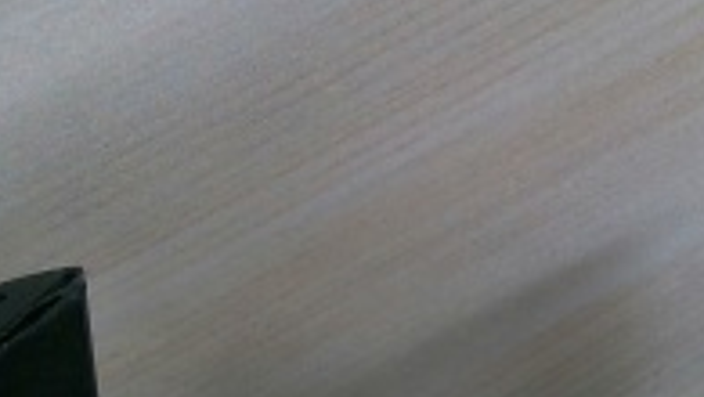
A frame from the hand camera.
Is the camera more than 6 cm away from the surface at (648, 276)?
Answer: yes
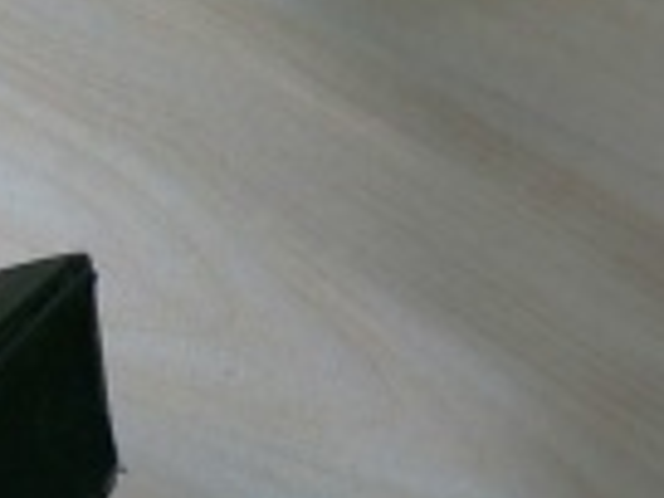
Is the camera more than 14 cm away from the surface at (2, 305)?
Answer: no
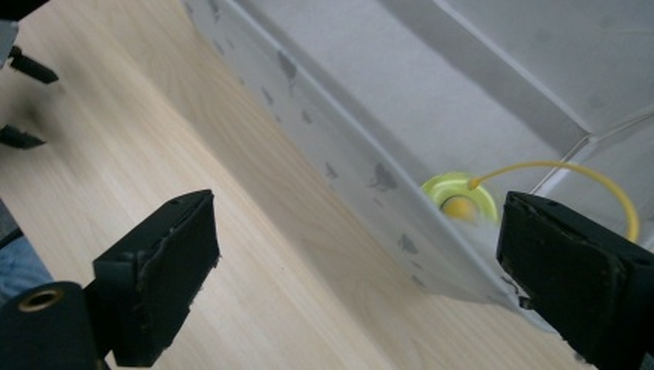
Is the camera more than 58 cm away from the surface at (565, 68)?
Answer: no
